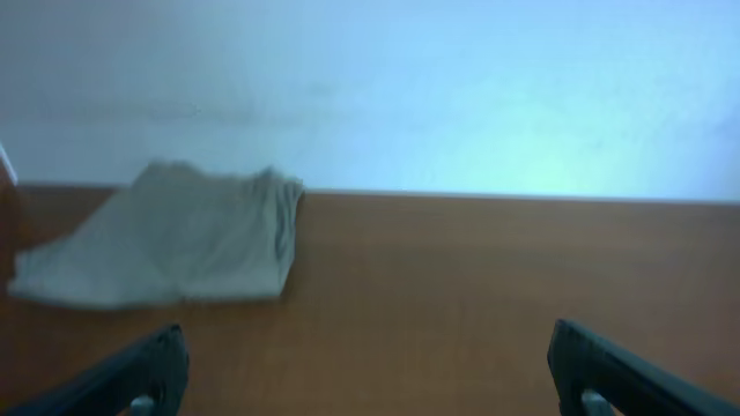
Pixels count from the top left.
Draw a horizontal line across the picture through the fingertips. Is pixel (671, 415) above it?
No.
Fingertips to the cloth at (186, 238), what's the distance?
433 millimetres.
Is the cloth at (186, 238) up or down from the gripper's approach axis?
Down.
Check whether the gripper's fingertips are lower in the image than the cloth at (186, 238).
Yes.
